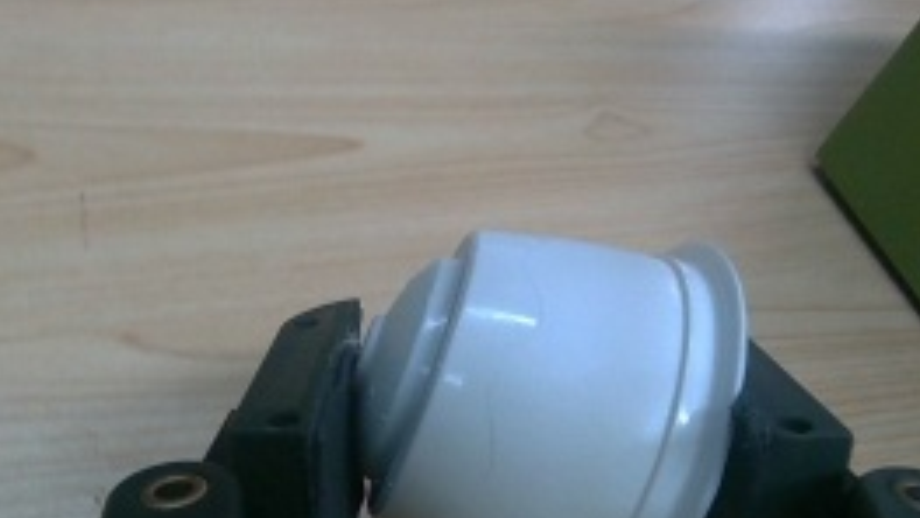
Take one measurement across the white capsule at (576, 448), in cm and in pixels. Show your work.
Actual size ≈ 3.7 cm
Edges: (366, 433), (726, 459)
Apparent size = √((726 − 366)² + (459 − 433)²) = 361 px
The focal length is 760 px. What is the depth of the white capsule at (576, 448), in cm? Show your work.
Distance = focal length × actual size / apparent size = 760 × 3.7 / 361 = 7.8 cm
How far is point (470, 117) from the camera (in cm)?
19.7
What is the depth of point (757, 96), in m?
0.23
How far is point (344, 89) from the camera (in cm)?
19.3
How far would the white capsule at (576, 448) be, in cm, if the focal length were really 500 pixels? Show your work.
Distance = focal length × actual size / apparent size = 500 × 3.7 / 361 = 5.1 cm
